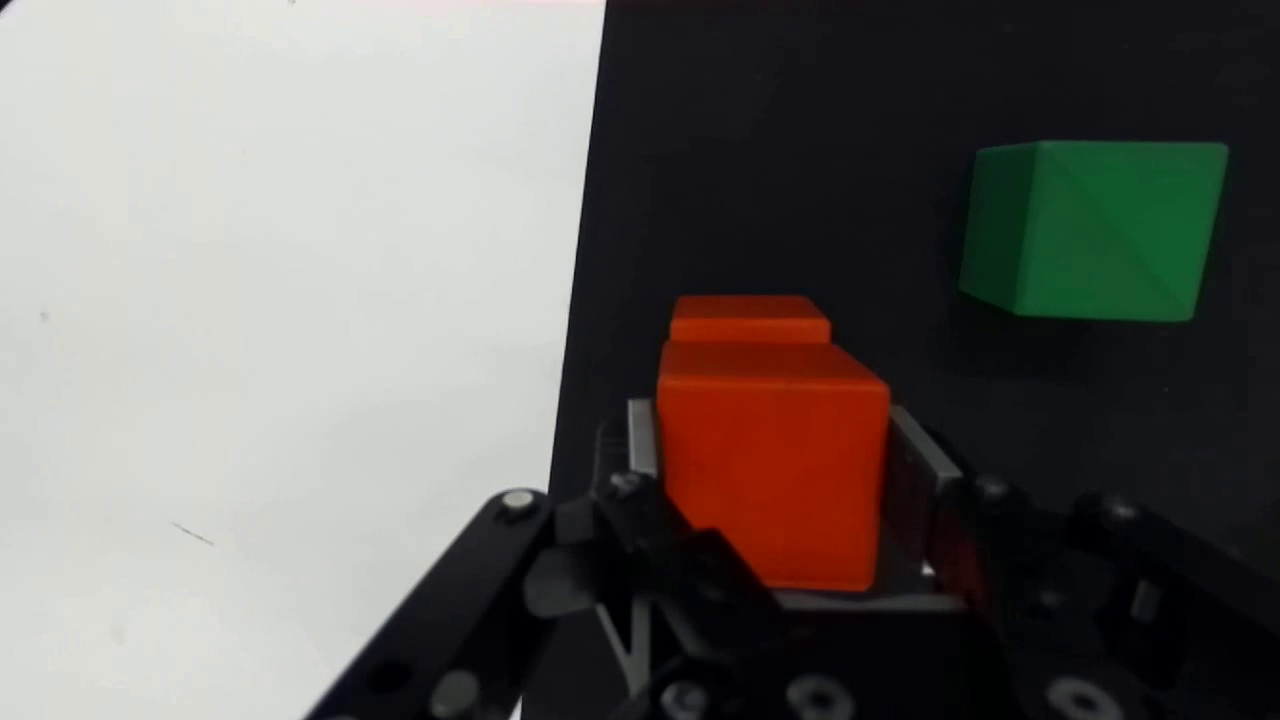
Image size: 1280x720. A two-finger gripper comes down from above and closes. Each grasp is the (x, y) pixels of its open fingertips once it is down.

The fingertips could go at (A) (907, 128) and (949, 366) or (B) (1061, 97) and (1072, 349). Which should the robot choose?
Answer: B

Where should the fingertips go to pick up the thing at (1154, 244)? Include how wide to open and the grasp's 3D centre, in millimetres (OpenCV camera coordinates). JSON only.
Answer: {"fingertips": [[957, 310], [1184, 138]], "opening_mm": 83, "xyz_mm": [142, -43, 223]}

